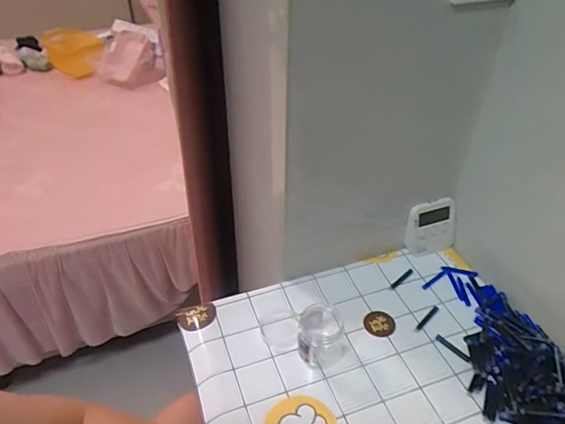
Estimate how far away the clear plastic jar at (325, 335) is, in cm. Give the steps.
Edges: (321, 304), (321, 368)
True size ≈ 7.7 cm
Size in the image = 368 - 304 = 64 px
Focal length ≈ 470 px
Distance = focal length * true size / size in the image = 470 * 7.7 / 64 = 56.5 cm
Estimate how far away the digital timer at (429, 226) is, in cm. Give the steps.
Edges: (429, 202), (429, 253)
True size ≈ 7.5 cm
Size in the image = 253 - 202 = 51 px
Distance = focal length * true size / size in the image = 470 * 7.5 / 51 = 69.1 cm
